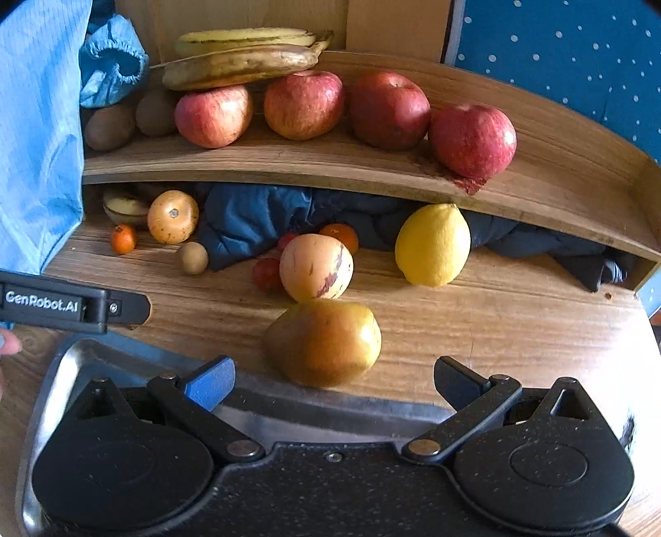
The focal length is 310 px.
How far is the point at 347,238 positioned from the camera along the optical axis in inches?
9.17

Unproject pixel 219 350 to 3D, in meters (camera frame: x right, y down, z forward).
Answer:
(-0.078, 0.044, 0.196)

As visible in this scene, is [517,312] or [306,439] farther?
[517,312]

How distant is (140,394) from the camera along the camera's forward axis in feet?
0.25

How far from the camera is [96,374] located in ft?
0.56

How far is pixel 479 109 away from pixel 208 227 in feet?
0.77

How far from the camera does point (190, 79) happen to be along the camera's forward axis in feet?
0.56

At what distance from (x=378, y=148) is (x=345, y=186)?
4.9 centimetres

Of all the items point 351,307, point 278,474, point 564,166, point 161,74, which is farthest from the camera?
point 564,166

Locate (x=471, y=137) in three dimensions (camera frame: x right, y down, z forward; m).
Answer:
(0.095, -0.102, 0.181)

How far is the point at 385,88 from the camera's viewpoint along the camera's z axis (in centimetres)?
19.3

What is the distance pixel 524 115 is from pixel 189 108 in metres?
0.30

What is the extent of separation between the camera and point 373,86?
196mm

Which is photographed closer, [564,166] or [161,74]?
[161,74]

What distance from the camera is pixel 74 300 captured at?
0.350 feet

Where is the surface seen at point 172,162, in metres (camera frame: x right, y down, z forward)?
(-0.136, -0.103, 0.218)

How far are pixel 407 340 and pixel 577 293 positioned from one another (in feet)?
0.64

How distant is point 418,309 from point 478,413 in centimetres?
15.6

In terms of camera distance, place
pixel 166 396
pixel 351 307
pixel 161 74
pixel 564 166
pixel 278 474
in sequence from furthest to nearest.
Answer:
pixel 564 166, pixel 161 74, pixel 351 307, pixel 166 396, pixel 278 474

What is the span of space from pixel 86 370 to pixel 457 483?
0.25 meters

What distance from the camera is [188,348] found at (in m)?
0.20

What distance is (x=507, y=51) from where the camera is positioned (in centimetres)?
18.4

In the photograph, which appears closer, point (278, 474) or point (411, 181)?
point (278, 474)
